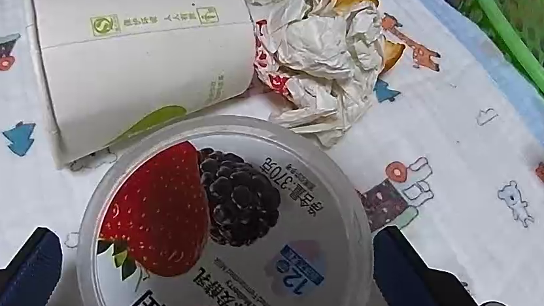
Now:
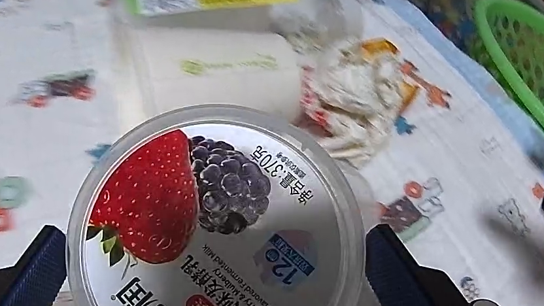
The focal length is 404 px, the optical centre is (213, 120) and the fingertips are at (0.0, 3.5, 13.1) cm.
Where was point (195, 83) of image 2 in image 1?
[109, 44]
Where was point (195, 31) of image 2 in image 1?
out of view
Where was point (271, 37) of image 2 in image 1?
out of view
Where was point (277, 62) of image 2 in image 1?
[220, 15]
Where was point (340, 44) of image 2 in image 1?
out of view
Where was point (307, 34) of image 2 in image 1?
out of view
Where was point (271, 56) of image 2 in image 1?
[214, 8]
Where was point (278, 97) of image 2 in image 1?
[222, 59]
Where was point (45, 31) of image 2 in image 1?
out of view
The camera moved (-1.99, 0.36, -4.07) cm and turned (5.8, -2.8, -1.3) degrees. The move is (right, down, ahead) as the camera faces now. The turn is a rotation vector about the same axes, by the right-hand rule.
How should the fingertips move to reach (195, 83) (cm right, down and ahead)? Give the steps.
Same point in image 1: (109, 44)
Lens distortion: small
Corrected for the turn = (109, 44) rotated by (-5.8, 2.8, 1.3) degrees = (132, 84)
Disparity in x = 132 - 195 = -63 px
Pixels from centre = 132 - 213 = -81 px
Depth = (focal length × move right - pixels from centre × move ahead) / disparity = (404 × (-1.99) - (-81) × (-4.07)) / (-63) = (-803.96 - 329.67) / (-63) = -1133.63 / (-63) = 18.0 cm
Right of the camera = (x - centre x) × depth / focal length = (195 - 213) × 18.0 / 404 = -0.8 cm
Down from the camera = (y - centre y) × depth / focal length = (83 - 120) × 18.0 / 404 = -1.6 cm
From the fingertips = (right, down, depth) - fingertips = (-0.8, -1.6, 18.0) - (0.0, 3.5, 13.1) = (-0.8, -5.1, 4.9) cm
Between the fingers? no
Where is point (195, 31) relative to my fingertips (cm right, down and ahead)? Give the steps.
Same point in image 1: out of view, so can't triangulate
Depth by eye ≈ 18.8 cm
Right of the camera = (x - centre x) × depth / focal length = (195 - 213) × 18.8 / 404 = -0.8 cm
Down from the camera = (y - centre y) × depth / focal length = (31 - 120) × 18.8 / 404 = -4.1 cm
From the fingertips = (right, down, depth) - fingertips = (-0.8, -4.1, 18.8) - (0.0, 3.5, 13.1) = (-0.8, -7.6, 5.7) cm
Between the fingers? no
